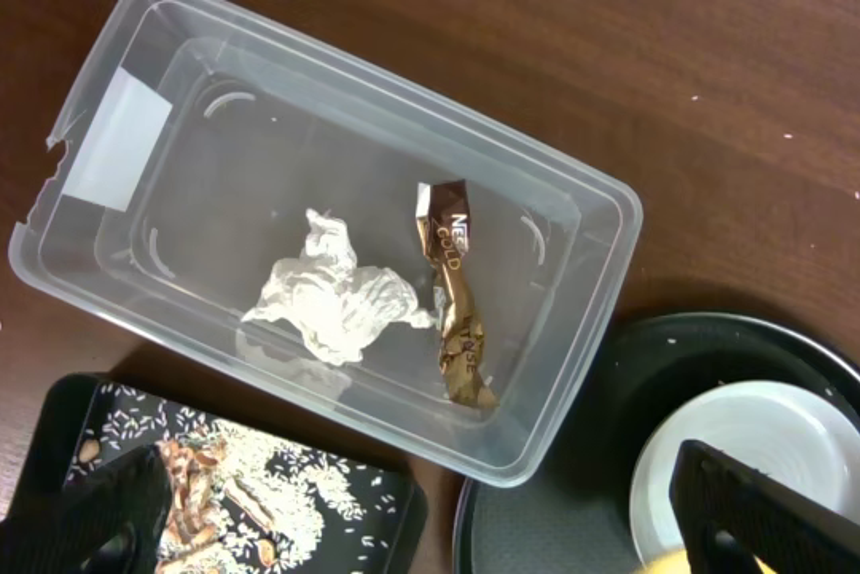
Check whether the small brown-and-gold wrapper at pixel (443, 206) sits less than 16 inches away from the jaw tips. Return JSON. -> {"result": true}
